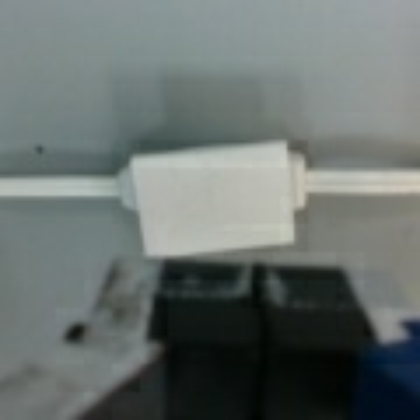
length the white block please
Answer in cm. Leave out the unit. Answer: 4.3
From the camera, how far is the white block? Answer in cm. Leave out the unit. Answer: 14.9
Grasp planning: width of the white block? Answer in cm. Leave out the unit. Answer: 3.0
